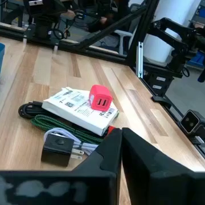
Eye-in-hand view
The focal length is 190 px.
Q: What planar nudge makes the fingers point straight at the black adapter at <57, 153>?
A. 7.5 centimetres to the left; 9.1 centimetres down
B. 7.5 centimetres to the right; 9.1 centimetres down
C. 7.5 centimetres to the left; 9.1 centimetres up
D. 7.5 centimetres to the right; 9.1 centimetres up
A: A
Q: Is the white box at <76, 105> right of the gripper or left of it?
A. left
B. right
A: A
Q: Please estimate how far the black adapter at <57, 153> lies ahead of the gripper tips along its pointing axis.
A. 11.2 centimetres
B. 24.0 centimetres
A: A
